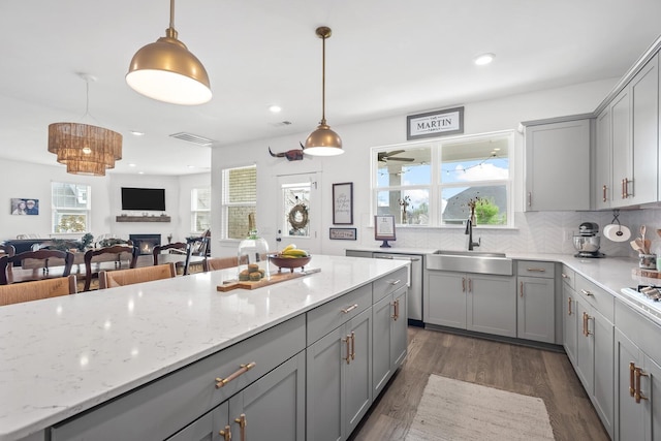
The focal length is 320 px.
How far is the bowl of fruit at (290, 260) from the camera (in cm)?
200.6
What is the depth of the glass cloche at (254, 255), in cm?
186.1
